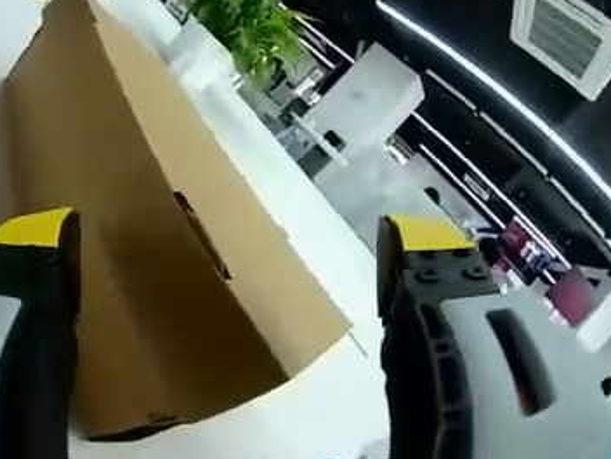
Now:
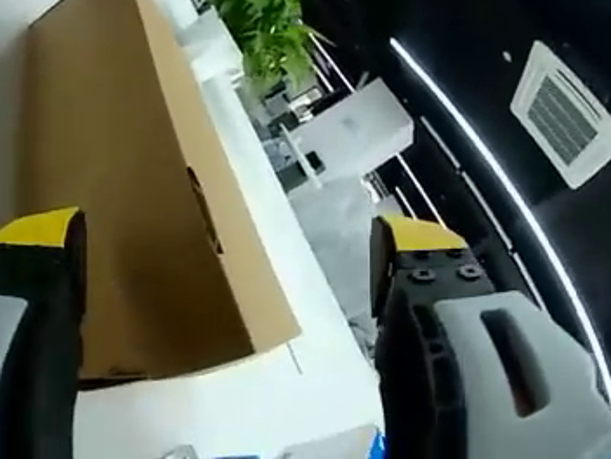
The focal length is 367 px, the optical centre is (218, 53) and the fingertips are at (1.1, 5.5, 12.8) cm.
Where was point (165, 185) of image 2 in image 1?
[156, 214]
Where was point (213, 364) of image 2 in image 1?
[249, 398]
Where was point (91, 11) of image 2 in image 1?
[55, 50]
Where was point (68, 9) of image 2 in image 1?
[34, 54]
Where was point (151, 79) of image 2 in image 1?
[124, 106]
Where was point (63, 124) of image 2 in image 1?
[50, 173]
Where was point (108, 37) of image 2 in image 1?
[76, 73]
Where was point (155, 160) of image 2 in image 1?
[141, 191]
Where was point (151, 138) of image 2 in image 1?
[133, 167]
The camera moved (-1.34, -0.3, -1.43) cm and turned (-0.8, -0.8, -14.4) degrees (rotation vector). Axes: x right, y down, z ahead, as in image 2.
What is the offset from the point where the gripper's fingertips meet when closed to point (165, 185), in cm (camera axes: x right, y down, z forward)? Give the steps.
Match in image 1: (156, 214)
Lens distortion: too large to triangulate
Estimated depth ≈ 14.9 cm
Right of the camera ≈ -2.3 cm
Down from the camera ≈ 5.6 cm
From the fingertips = (right, down, depth) - fingertips = (-2.3, 5.6, 14.9) - (1.1, 5.5, 12.8) = (-3.4, 0.1, 2.1) cm
Between the fingers? no
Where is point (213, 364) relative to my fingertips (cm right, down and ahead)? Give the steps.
Match in image 1: (249, 398)
Lens distortion: too large to triangulate
Estimated depth ≈ 9.3 cm
Right of the camera ≈ -0.2 cm
Down from the camera ≈ 10.8 cm
From the fingertips = (right, down, depth) - fingertips = (-0.2, 10.8, 9.3) - (1.1, 5.5, 12.8) = (-1.3, 5.3, -3.5) cm
Between the fingers? no
